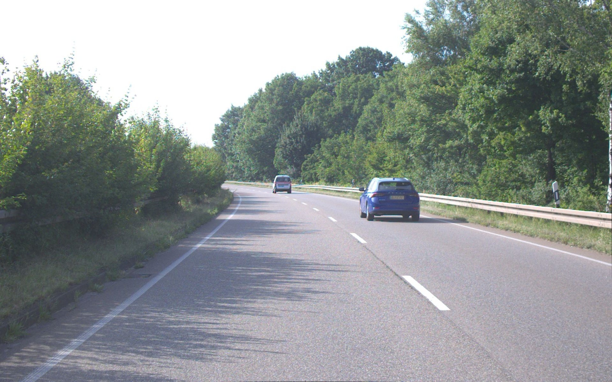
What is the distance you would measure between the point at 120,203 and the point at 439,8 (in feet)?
139

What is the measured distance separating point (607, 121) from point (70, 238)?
24.6m

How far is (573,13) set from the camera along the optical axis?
109 feet

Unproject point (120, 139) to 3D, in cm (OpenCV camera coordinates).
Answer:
(-359, -93, 2140)

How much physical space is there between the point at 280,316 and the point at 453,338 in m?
2.18

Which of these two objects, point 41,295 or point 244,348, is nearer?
point 244,348

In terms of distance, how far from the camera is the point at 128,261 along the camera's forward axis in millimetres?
16974

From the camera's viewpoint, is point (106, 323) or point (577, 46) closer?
point (106, 323)

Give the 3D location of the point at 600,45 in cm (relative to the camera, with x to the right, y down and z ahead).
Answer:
(882, -419, 3246)

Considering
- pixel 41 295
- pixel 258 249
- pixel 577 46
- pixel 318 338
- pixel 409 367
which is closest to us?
pixel 409 367

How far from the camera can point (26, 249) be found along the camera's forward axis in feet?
48.5

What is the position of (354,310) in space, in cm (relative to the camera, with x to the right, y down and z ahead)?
(58, 139, 1239)

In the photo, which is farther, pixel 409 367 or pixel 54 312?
pixel 54 312

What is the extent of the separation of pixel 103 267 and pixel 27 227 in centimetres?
123

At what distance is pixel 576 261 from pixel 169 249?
779 cm

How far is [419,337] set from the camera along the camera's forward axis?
1033 cm

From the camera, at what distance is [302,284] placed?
1514 cm

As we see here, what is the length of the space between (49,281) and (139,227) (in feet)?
40.5

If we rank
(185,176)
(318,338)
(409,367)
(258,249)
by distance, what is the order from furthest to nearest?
(185,176) → (258,249) → (318,338) → (409,367)

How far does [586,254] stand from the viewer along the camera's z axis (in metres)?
20.7

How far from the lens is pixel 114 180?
1850cm

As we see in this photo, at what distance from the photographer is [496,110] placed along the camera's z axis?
38914mm

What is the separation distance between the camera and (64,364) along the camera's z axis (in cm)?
882
